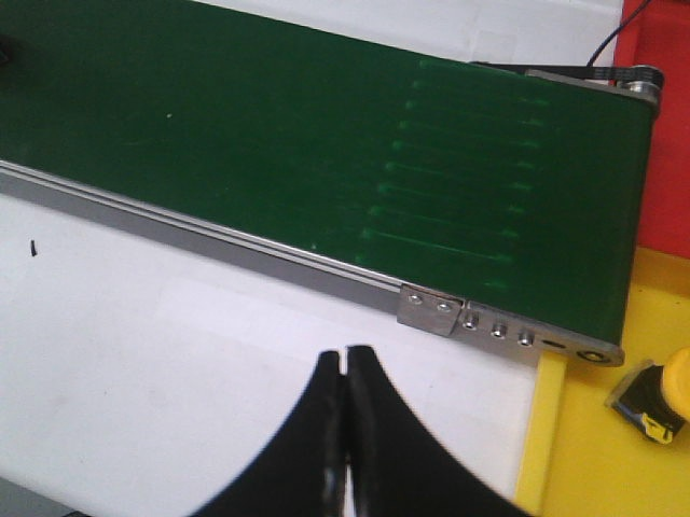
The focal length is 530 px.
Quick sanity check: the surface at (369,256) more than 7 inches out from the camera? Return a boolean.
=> true
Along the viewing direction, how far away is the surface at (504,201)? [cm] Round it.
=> 29 centimeters
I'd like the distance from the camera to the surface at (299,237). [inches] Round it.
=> 11 inches
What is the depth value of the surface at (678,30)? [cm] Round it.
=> 41 centimeters
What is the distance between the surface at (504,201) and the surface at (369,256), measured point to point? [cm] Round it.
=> 8 centimeters
